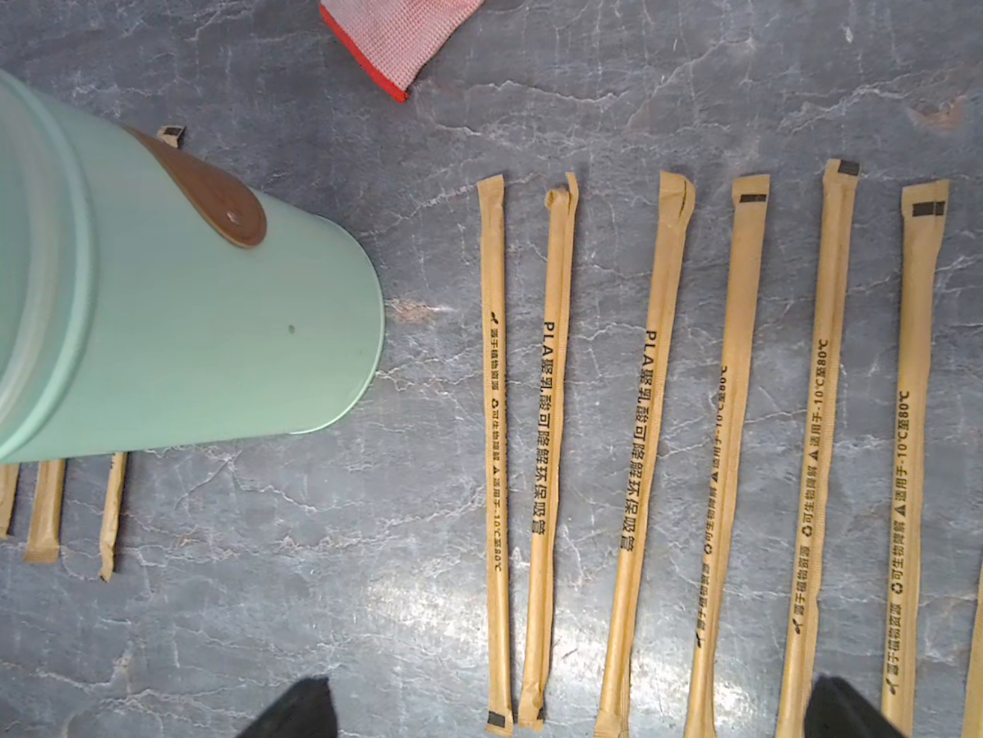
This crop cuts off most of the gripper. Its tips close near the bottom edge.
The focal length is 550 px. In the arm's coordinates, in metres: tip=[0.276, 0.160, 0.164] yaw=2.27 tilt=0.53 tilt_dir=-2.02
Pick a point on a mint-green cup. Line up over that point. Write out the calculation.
Mint-green cup: at (31, 313)
Going straight down, the gripper lands at: (645, 534)
Error right in the image ≈ -0.131 m
Error up in the image ≈ 0.070 m
Image right, in the arm's axes = (cos(yaw), sin(yaw)) = (cos(2.27), sin(2.27)) = (-0.644, 0.765)
Image up, in the arm's axes = (-sin(yaw), cos(yaw)) = (-0.765, -0.644)
Move = error right · image right + error up · image up = -0.131 · (-0.644, 0.765) + 0.070 · (-0.765, -0.644) = (0.031, -0.145) m
Target = tip + move = (0.276, 0.160) + (0.031, -0.145) = (0.307, 0.015) m
Distance to move = √(0.031² + (-0.145)²) = 0.148 m
Lined up before moving (within 0.02 m)? 0.148 ≥ 0.02, so no
